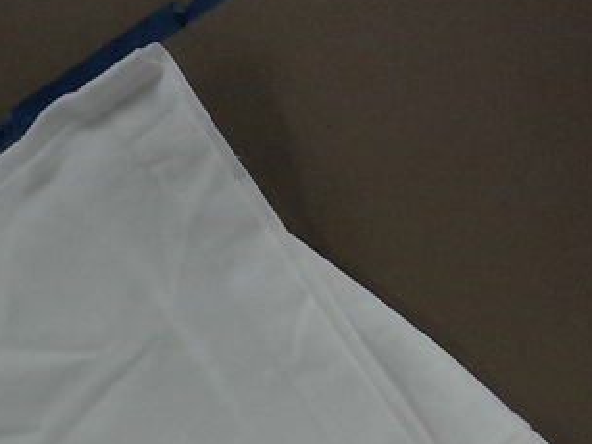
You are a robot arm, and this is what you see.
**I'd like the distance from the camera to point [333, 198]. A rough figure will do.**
29 centimetres.

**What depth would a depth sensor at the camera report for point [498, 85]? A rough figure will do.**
Approximately 29 centimetres.

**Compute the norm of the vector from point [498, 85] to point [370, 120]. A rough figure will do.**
It's about 4 centimetres.

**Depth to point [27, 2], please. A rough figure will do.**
Approximately 30 centimetres.

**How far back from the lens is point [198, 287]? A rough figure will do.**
Around 29 centimetres.

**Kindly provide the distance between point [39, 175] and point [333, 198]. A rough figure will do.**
I get 10 centimetres.

